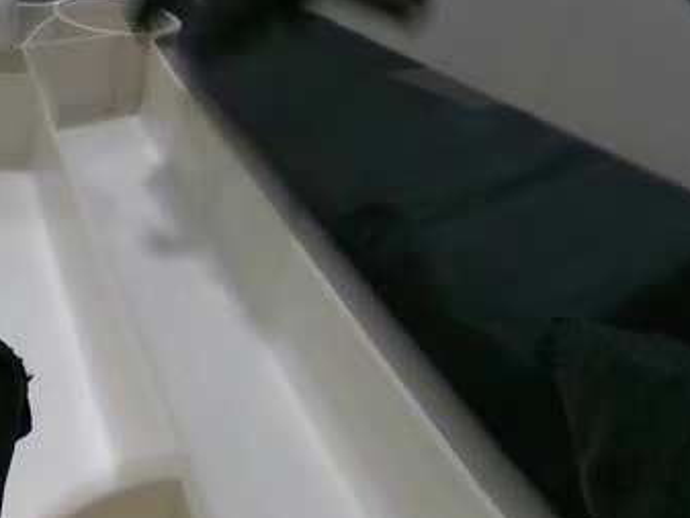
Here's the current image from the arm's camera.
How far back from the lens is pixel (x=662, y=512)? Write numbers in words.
Eighty-two millimetres.
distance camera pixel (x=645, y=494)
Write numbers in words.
Eighty-four millimetres.
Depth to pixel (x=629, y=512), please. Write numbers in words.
Eighty-five millimetres.
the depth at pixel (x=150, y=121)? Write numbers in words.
Three hundred eighty-four millimetres.
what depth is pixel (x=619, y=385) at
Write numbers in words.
Ninety millimetres.
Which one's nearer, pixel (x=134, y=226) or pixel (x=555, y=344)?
Pixel (x=555, y=344).
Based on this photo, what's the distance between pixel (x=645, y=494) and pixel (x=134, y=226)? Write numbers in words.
Two hundred seventy-eight millimetres.
